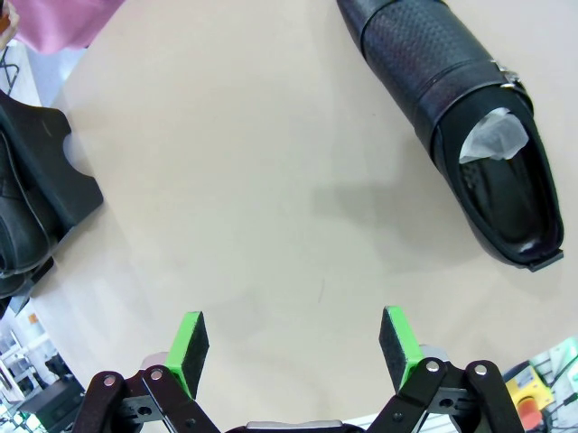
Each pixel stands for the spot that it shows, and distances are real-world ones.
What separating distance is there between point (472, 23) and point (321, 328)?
331mm

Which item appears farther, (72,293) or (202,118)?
(72,293)

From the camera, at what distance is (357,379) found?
1.122ft

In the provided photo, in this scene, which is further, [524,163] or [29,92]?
[29,92]

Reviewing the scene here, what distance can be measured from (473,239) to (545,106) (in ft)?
0.453

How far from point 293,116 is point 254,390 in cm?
34.4

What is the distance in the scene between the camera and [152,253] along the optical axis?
15.30 inches

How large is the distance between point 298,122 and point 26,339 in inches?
140.70

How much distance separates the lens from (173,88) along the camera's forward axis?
0.315m

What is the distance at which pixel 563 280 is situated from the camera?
23.7 cm

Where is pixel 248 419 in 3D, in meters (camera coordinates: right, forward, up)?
(-0.060, 0.425, -0.291)

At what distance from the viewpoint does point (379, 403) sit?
34.2 cm

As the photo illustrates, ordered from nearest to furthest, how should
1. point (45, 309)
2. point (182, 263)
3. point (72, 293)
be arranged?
point (182, 263) < point (72, 293) < point (45, 309)

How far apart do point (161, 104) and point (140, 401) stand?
319 mm

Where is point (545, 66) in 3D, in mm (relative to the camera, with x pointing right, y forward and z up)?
(219, 195, 135)

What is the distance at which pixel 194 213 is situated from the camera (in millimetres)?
348

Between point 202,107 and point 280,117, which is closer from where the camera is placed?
point 280,117

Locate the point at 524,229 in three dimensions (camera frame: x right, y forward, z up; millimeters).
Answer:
(161, 184, -4)

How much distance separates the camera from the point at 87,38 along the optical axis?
42.9 cm

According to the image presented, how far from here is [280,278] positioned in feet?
1.102

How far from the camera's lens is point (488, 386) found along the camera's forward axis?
0.241 ft

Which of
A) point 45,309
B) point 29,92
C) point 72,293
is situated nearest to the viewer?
point 72,293

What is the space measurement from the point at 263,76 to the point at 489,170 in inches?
8.21
